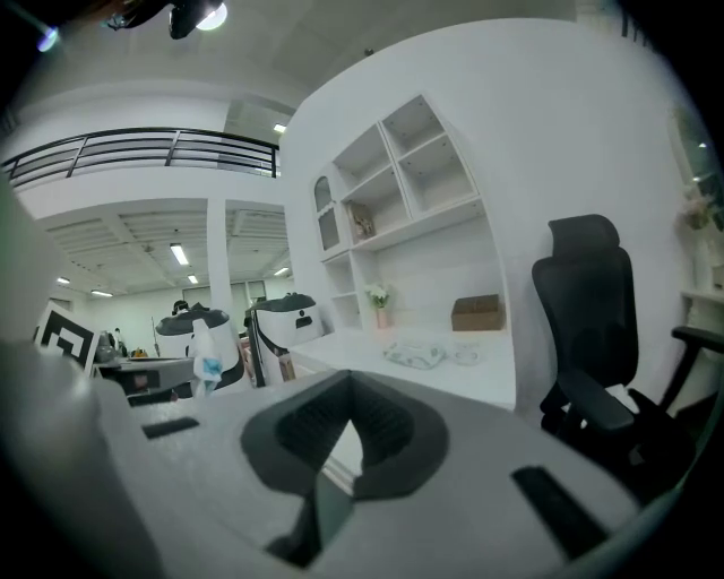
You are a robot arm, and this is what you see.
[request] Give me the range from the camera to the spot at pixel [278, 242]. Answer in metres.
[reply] 3.45 m
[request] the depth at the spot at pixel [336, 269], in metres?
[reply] 1.21 m
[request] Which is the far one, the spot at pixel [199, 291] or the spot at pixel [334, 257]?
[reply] the spot at pixel [199, 291]
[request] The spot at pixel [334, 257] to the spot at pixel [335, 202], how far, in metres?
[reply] 0.34 m
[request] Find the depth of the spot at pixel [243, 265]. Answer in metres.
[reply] 3.96 m
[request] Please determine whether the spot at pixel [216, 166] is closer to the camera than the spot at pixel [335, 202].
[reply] nope
